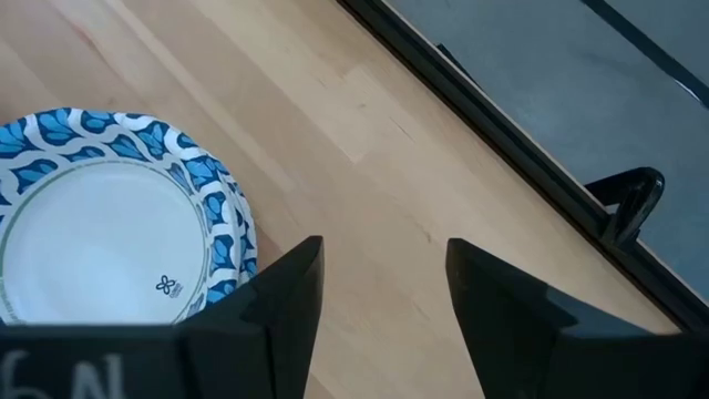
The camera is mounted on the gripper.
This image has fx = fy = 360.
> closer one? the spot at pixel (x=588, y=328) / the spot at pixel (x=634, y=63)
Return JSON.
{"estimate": "spot at pixel (x=588, y=328)"}
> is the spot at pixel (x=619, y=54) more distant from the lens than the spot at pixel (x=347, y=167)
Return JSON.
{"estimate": true}
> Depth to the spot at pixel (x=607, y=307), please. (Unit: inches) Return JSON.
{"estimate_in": 12.4}
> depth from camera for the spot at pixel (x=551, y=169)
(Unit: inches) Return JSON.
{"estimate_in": 12.7}
